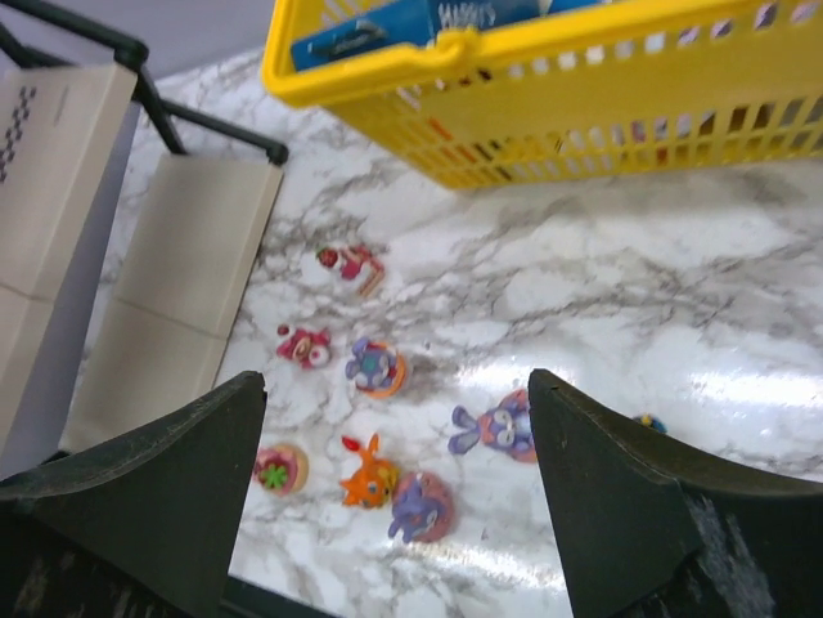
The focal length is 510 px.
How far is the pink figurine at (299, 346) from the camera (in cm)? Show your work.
Actual size ≈ 5.5 cm
Opposite edges: (278, 346), (328, 346)
Size in pixels = 328 - 278 = 50 px
Distance from the camera = focal length * actual size / size in pixels = 510 * 5.5 / 50 = 56.1 cm
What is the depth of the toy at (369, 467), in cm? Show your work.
Actual size ≈ 6.5 cm
Opposite edges: (367, 508), (372, 437)
Size in pixels = sqrt((372 - 367)^2 + (508 - 437)^2) = 71 px
Distance from the camera = focal length * actual size / size in pixels = 510 * 6.5 / 71 = 46.7 cm
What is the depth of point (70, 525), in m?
0.065
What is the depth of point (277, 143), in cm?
64.9
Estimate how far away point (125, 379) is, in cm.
68.8
